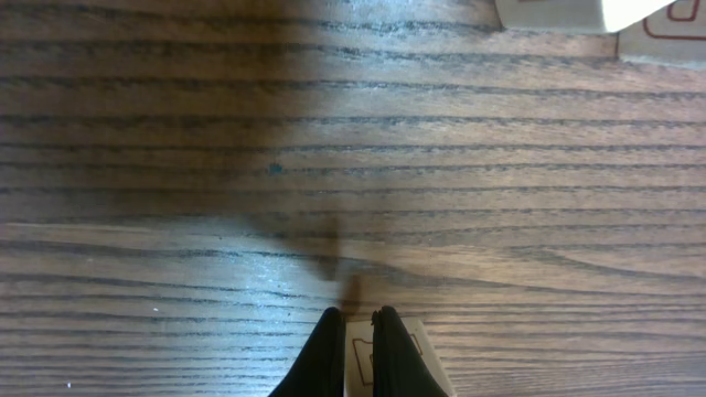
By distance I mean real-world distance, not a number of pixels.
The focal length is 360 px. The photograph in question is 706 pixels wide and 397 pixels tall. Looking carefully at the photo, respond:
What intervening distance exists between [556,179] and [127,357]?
0.14 m

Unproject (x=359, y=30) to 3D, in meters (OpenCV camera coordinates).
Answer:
(0.001, -0.037, 0.077)

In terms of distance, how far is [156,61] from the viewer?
0.238ft

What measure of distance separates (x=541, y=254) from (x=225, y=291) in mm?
100

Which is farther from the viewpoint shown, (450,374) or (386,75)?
(450,374)

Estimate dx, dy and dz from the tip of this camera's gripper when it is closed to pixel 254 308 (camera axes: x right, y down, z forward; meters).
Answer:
(-0.029, -0.002, 0.010)

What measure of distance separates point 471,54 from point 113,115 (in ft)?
0.27

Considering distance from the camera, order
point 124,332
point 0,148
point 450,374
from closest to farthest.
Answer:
point 0,148 < point 124,332 < point 450,374

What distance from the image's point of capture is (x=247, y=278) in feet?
0.33

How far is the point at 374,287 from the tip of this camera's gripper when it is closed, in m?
0.02

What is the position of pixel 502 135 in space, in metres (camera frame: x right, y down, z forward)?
(0.039, -0.017, 0.095)

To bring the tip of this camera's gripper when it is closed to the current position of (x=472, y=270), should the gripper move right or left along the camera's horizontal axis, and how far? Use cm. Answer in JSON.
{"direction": "right", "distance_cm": 3.9}

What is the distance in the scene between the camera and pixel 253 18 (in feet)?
0.24

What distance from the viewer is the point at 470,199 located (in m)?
0.10

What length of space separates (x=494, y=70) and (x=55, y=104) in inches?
3.83

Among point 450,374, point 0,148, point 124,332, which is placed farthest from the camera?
point 450,374

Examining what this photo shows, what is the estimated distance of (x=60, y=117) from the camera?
0.07 m

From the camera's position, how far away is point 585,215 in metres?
0.11

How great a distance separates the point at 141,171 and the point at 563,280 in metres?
0.14

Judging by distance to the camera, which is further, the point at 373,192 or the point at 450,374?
the point at 450,374

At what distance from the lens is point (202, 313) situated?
4.04 inches

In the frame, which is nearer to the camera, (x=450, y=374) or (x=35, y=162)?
(x=35, y=162)

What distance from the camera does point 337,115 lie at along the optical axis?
8.5cm

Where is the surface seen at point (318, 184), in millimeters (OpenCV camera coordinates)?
(-9, -4, 92)

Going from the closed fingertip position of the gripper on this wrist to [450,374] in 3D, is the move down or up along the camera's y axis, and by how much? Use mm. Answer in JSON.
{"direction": "down", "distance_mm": 34}

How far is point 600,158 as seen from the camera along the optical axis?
0.10 metres
